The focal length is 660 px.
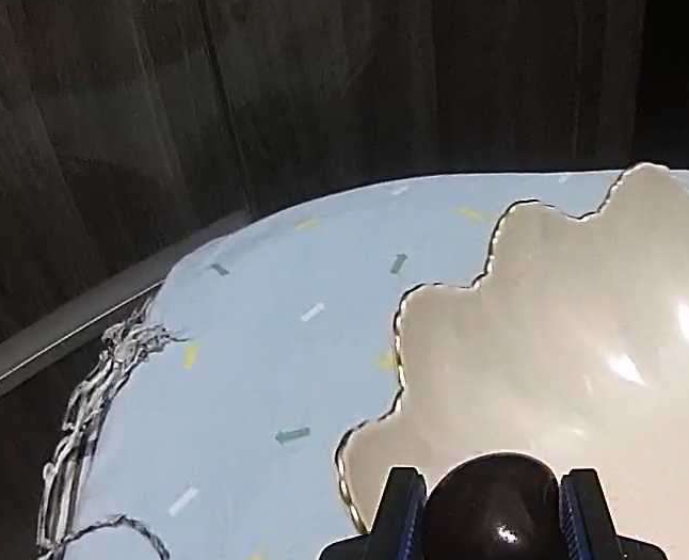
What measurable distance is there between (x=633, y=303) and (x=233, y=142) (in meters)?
0.309

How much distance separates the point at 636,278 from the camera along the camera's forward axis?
0.249 m

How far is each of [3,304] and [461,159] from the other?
1.336 feet

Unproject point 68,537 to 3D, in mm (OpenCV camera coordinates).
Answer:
(-118, 100, 237)

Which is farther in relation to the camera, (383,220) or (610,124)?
(610,124)

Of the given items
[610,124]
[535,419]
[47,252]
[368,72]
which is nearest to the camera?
[535,419]

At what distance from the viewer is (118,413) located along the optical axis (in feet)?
0.936

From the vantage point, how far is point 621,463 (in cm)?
22.2

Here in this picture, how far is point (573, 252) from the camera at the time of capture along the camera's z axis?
248 millimetres

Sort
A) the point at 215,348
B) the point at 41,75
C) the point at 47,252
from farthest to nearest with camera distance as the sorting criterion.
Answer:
the point at 47,252 → the point at 41,75 → the point at 215,348

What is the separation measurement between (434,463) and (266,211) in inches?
13.18

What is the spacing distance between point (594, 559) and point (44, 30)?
394 millimetres

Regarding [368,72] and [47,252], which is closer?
[47,252]

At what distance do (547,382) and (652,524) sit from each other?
0.067 meters

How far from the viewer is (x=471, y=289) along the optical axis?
0.761ft

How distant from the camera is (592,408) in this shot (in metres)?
0.237

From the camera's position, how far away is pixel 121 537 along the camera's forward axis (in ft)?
0.779

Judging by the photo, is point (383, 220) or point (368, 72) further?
point (368, 72)

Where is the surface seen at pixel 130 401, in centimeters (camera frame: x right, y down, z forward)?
(-10.1, 5.4, 29.0)

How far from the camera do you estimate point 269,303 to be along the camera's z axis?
13.00 inches

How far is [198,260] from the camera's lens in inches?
14.57

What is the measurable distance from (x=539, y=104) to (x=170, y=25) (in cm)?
37.1

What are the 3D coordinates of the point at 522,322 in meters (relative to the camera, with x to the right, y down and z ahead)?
(0.066, 0.016, 0.238)
